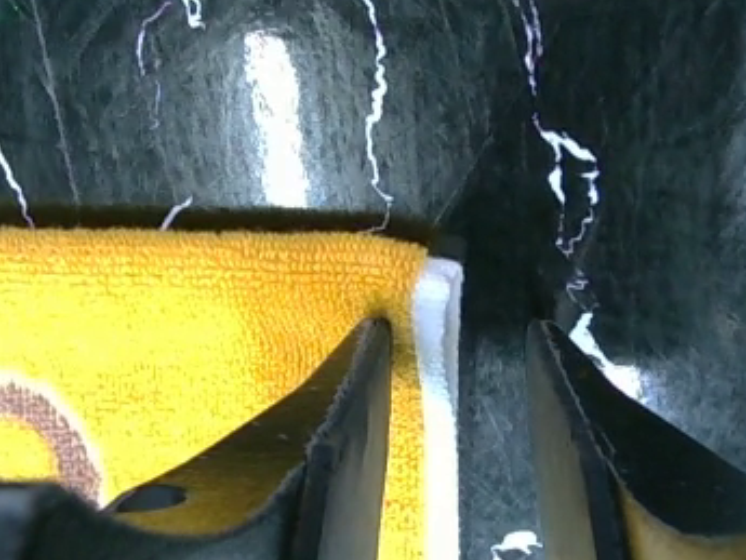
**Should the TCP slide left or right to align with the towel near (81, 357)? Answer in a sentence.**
Horizontally, the towel near (81, 357) is offset from the gripper to the left.

